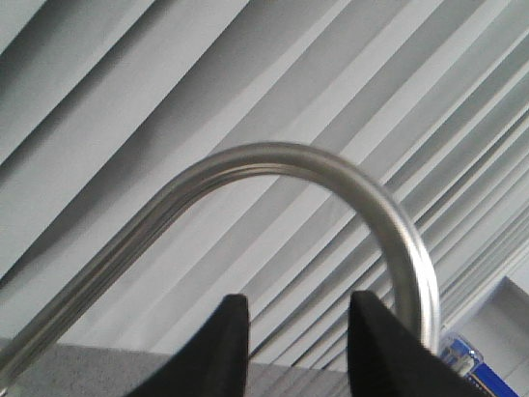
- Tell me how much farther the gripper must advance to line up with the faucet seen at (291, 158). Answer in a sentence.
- Along the gripper's pointing direction, the faucet seen at (291, 158) lies ahead of the fingertips by 0.181 metres.
